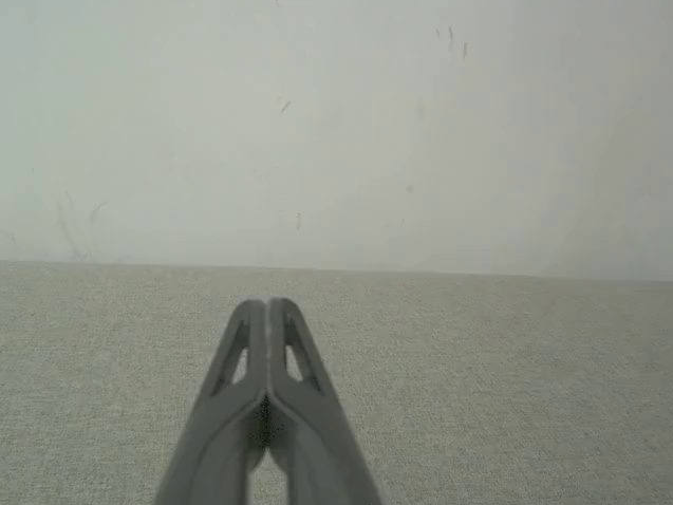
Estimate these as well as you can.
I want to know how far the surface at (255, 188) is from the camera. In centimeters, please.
58.6 centimeters
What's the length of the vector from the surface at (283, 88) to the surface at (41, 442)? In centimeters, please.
41.0 centimeters
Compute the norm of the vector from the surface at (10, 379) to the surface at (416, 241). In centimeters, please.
47.7 centimeters
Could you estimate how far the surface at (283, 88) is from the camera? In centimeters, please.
54.2 centimeters
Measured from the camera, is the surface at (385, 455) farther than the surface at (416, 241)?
nope
